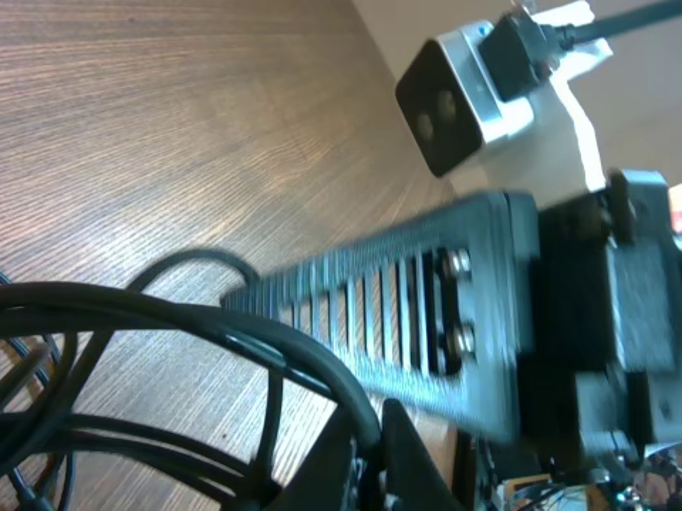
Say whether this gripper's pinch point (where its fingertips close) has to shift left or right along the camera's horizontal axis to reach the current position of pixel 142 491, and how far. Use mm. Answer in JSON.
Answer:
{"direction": "left", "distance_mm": 101}

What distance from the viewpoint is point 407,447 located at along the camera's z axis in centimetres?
6.9

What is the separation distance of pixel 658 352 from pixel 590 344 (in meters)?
0.01

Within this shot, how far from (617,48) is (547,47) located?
74.3 cm

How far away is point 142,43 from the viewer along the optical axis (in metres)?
0.34

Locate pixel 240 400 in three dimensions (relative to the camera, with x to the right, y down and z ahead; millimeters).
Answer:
(-63, 92, 296)

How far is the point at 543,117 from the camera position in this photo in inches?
5.70

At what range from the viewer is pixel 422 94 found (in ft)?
0.53

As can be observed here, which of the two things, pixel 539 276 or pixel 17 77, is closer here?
pixel 539 276

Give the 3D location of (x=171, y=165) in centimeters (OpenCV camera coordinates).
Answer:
(-11.5, -6.1, 32.2)

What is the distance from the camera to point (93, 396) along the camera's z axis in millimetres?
226

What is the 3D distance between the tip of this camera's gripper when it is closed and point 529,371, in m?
0.04

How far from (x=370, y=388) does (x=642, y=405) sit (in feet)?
0.20

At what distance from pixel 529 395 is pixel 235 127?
349 mm

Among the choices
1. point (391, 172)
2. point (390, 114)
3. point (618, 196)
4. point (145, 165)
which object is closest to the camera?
point (618, 196)

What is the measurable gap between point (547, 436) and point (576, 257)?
0.04 m

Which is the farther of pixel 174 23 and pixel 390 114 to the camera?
pixel 390 114

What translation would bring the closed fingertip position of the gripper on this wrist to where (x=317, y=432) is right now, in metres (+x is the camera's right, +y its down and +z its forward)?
(-0.023, 0.097, 0.247)

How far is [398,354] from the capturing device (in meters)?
0.12

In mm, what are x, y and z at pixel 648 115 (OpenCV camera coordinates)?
(520, -237, 736)

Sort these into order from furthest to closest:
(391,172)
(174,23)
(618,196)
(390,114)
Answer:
(390,114) > (391,172) > (174,23) > (618,196)

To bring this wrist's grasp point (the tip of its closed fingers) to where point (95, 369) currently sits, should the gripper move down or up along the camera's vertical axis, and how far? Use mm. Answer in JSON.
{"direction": "down", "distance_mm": 22}

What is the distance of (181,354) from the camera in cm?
27.4

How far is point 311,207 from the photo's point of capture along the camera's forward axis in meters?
0.45

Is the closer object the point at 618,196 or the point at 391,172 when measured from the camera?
the point at 618,196

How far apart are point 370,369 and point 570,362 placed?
1.91 inches

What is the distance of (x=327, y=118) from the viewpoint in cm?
55.4
